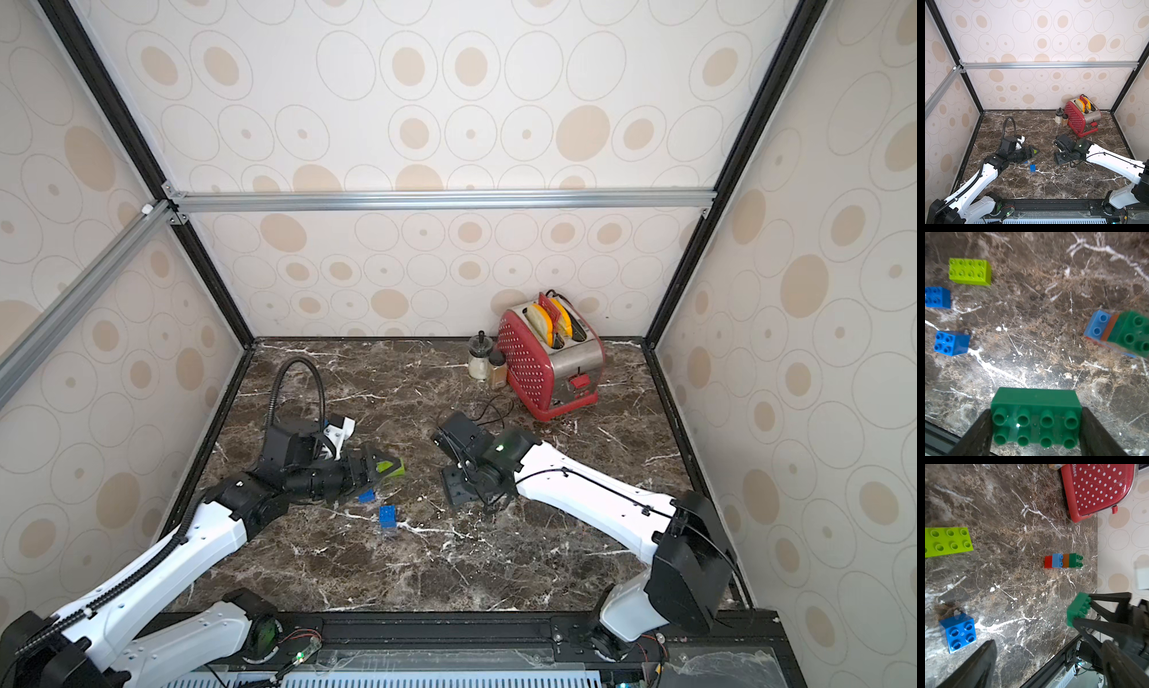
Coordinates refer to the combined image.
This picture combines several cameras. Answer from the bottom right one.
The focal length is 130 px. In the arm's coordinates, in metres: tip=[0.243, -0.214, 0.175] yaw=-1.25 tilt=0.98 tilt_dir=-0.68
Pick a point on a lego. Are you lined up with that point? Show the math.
Lego: at (938, 542)
Spot straight below the gripper: (964, 610)
Gap right in the picture ≈ -0.035 m
Gap up in the picture ≈ 0.091 m
Picture right, in the arm's axes = (cos(yaw), sin(yaw)) = (cos(-1.25), sin(-1.25)) = (0.315, -0.949)
Picture up, in the arm's axes = (-sin(yaw), cos(yaw)) = (0.949, 0.315)
Move = gap right * picture right + gap up * picture up = -0.035 * (0.315, -0.949) + 0.091 * (0.949, 0.315) = (0.075, 0.062) m
Target = tip + move = (0.243, -0.214) + (0.075, 0.062) = (0.318, -0.152) m
Length of the move = sqrt(0.075^2 + 0.062^2) = 0.097 m
Lined up (within 0.02 m)? 0.097 >= 0.02, so no
